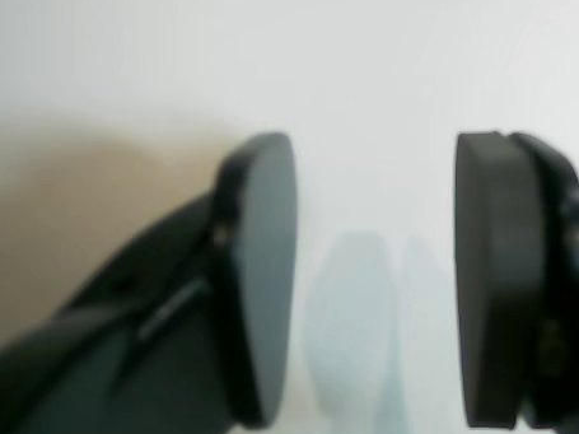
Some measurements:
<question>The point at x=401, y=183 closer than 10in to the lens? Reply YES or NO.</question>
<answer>YES</answer>
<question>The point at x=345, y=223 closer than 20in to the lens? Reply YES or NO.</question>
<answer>YES</answer>
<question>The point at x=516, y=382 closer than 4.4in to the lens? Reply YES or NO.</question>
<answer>YES</answer>
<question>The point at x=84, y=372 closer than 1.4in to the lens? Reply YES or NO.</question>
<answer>NO</answer>
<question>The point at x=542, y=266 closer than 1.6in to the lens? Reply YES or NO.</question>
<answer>NO</answer>
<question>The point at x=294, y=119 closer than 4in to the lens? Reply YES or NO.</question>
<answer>NO</answer>
